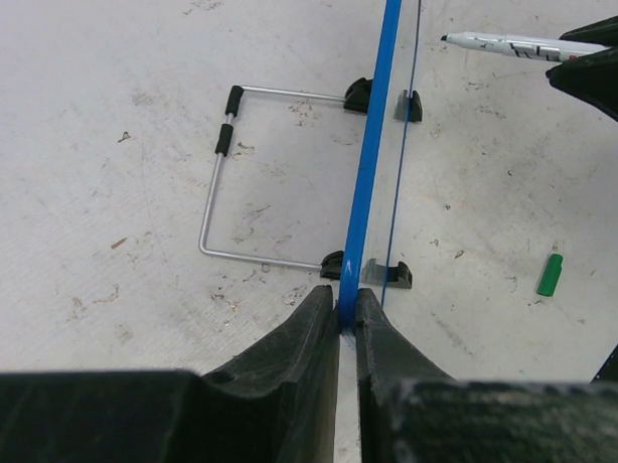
If we only count the gripper's forward direction, how far is the marker at x=526, y=47 from the fingertips?
=> 5.3 inches
How far should the hand move laterally to line up with the marker at x=526, y=47?
=> 3.4 inches to the right
